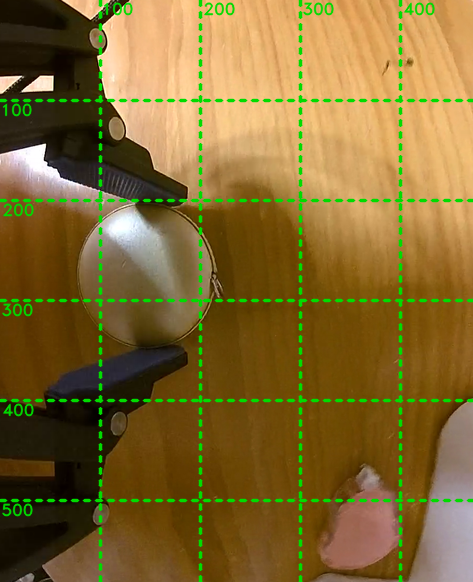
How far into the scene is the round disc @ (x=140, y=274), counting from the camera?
4.2 inches.
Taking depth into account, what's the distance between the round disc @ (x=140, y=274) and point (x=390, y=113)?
5.4 inches.
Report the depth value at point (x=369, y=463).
5.5 inches.
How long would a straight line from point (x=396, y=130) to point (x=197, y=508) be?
8.6 inches.
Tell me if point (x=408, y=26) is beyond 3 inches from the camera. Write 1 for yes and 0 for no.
1
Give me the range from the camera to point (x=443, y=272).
5.2 inches.
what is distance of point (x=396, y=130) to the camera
5.0 inches.
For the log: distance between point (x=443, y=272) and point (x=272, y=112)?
4.4 inches.
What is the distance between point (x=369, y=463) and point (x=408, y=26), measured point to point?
10.0 inches.
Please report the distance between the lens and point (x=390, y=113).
5.0 inches.
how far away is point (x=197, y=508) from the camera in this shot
5.6 inches.
